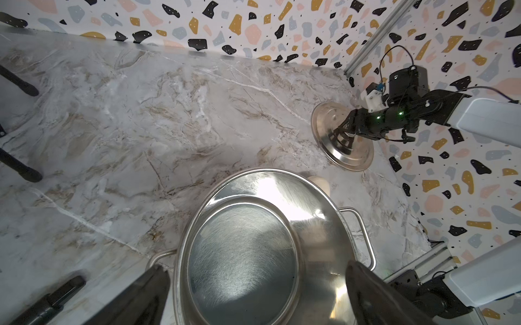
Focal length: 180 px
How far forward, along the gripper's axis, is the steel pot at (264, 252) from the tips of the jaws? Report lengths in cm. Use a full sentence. Along the tool axis, the steel pot at (264, 252) sits beyond the tool tip by 21.4 centimetres.
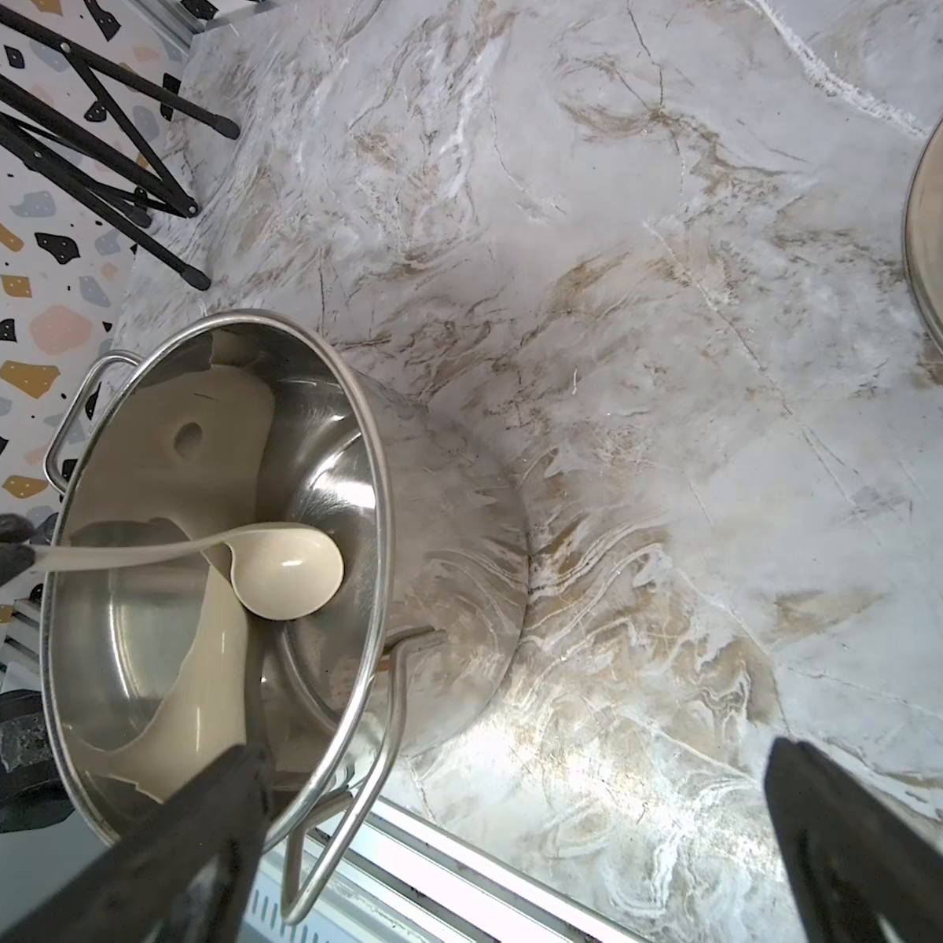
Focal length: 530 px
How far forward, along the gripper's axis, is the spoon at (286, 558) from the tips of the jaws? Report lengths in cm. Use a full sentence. Along the tool axis, the spoon at (286, 558) sits beyond the tool tip by 25.3 centimetres.
